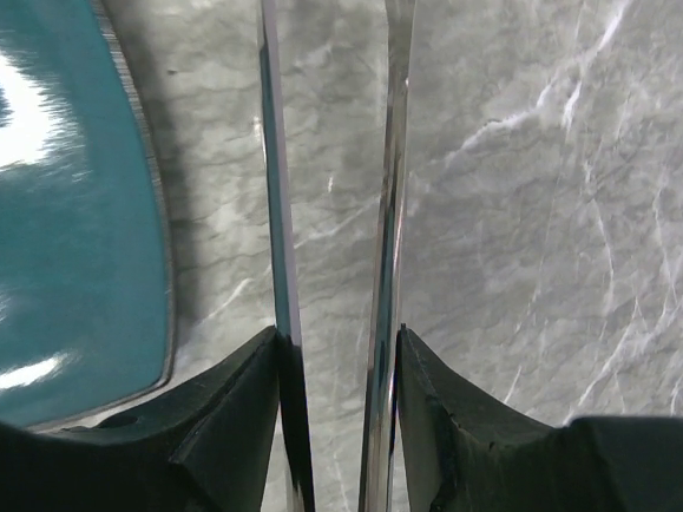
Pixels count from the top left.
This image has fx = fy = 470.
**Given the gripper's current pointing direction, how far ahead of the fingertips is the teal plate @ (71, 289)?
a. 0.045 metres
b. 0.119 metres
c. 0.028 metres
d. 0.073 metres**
c.

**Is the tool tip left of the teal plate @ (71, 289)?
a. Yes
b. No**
b.

